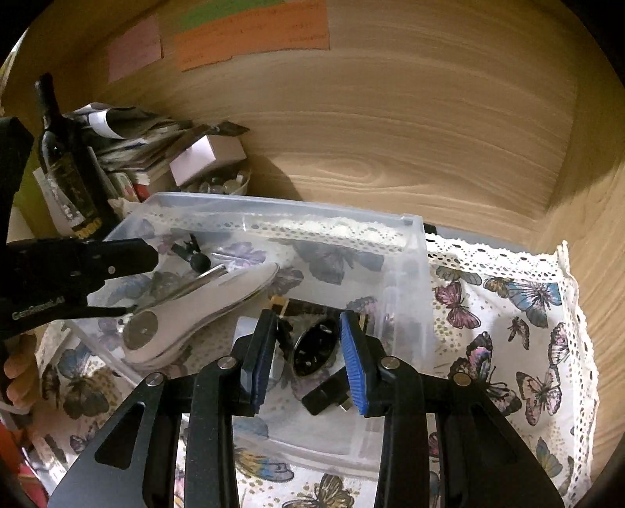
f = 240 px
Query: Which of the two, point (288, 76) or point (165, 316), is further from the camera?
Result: point (288, 76)
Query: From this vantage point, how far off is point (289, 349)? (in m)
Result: approx. 0.11 m
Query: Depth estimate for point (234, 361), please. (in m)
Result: approx. 0.08 m
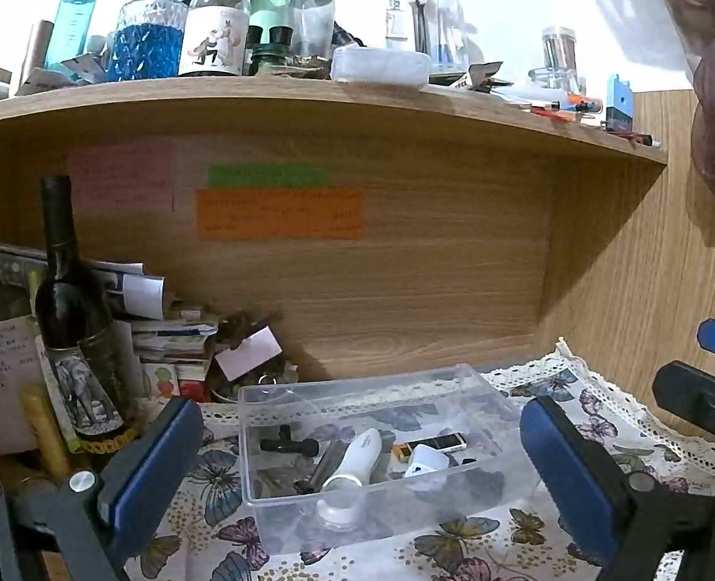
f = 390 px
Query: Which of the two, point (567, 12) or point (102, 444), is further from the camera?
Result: point (567, 12)
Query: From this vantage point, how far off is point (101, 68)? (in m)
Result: approx. 0.22 m
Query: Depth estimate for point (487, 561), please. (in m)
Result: approx. 0.24 m
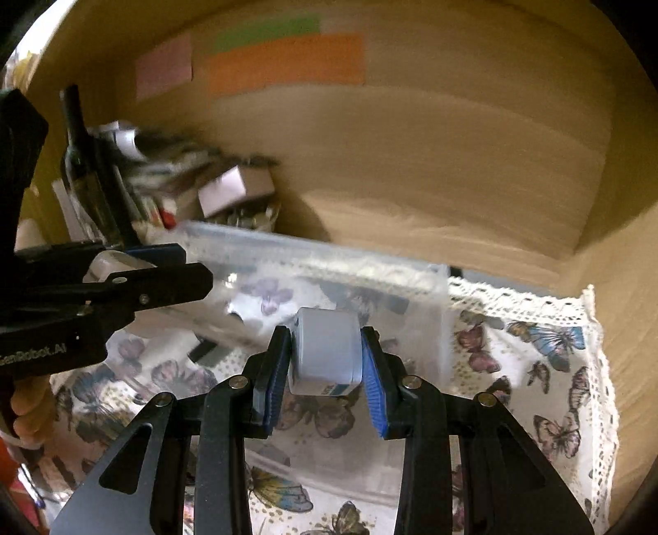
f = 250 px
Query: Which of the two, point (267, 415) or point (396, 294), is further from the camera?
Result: point (396, 294)
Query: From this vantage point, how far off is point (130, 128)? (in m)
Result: approx. 0.20 m
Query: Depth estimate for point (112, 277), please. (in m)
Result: approx. 0.08 m
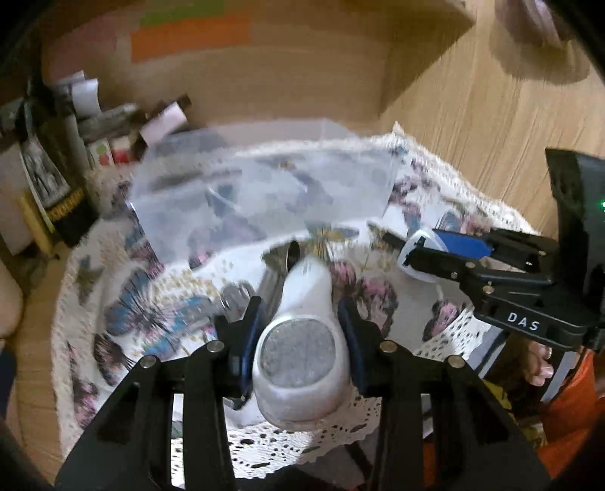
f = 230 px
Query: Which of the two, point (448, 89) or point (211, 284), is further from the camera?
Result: point (448, 89)
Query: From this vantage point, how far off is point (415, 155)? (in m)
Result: approx. 0.42 m
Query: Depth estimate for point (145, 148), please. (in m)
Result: approx. 0.27 m
